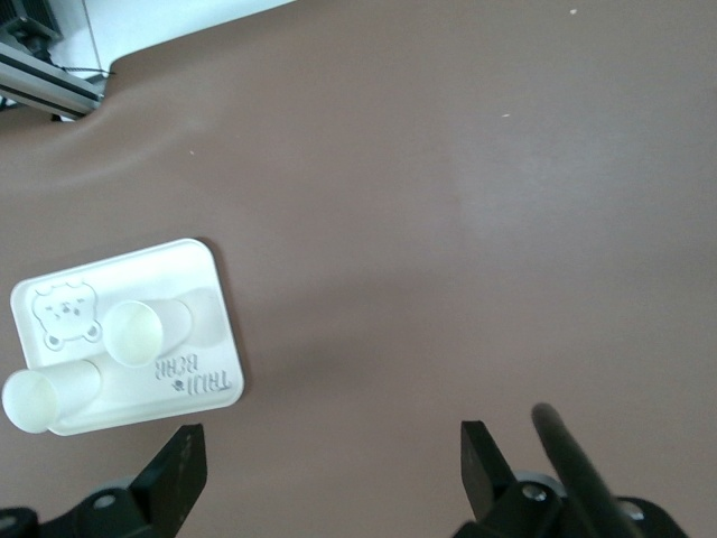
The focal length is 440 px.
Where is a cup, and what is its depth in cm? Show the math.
Pixel: (40, 397)
Edge pixels: (47, 366), (57, 420)
Apparent size = sqrt((57 - 47)**2 + (420 - 366)**2) = 55 px
Actual size ~ 6.7 cm
Distance = focal length * actual size / apparent size = 440 * 6.7 / 55 = 53.6 cm
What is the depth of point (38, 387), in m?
0.50
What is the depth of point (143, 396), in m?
0.58
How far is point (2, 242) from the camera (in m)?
0.60
